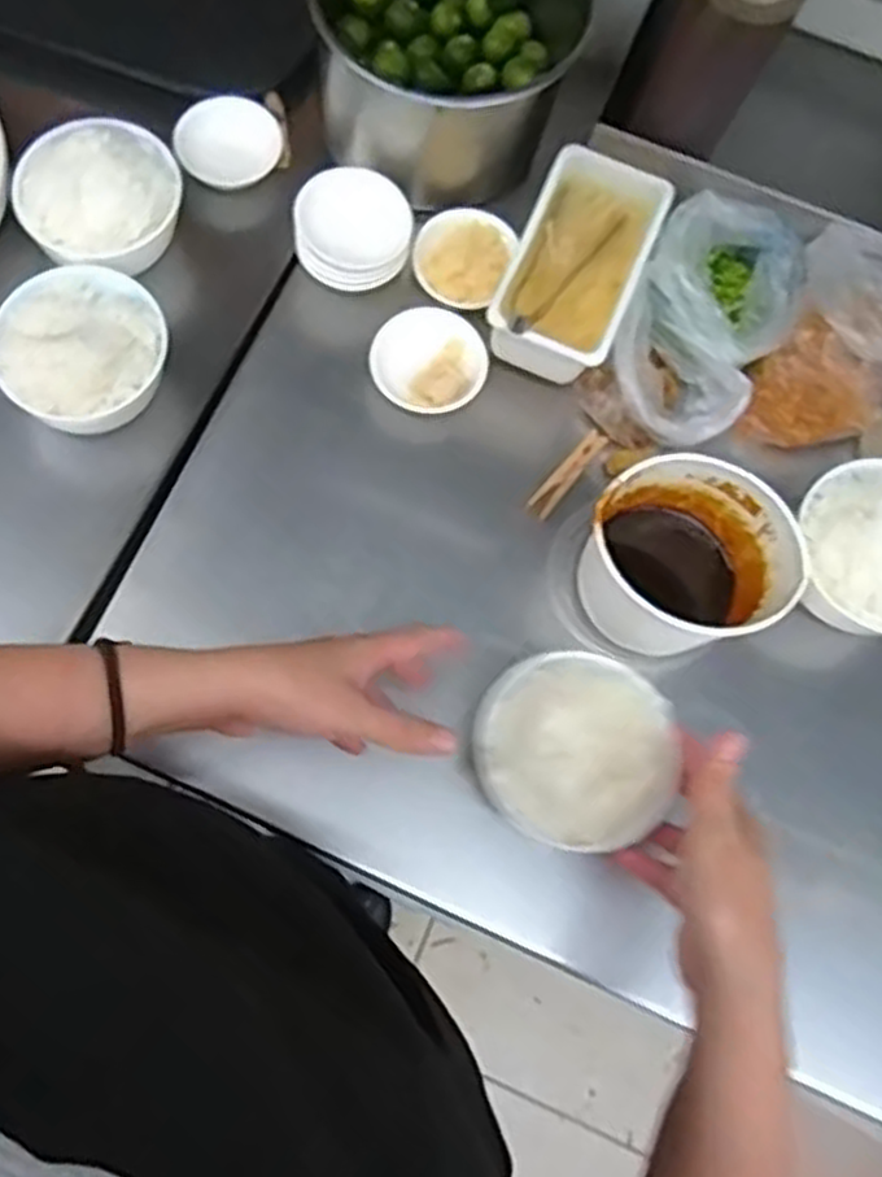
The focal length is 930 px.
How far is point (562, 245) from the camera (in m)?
0.56
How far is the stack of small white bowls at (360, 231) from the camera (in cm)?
61.4
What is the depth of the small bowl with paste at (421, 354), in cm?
60.6
